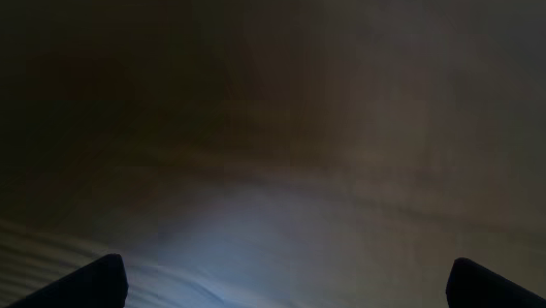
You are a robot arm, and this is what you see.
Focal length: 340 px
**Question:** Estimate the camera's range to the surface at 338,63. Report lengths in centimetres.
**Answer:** ~25.9 cm

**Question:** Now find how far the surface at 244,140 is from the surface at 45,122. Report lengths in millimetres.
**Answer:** ~125 mm

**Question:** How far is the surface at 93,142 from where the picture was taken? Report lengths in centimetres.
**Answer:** ~21.7 cm

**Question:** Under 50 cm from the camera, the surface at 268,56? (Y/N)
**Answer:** Y

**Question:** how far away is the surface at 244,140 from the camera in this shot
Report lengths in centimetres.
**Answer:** ~23.8 cm

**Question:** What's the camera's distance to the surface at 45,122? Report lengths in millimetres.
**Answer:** ~212 mm

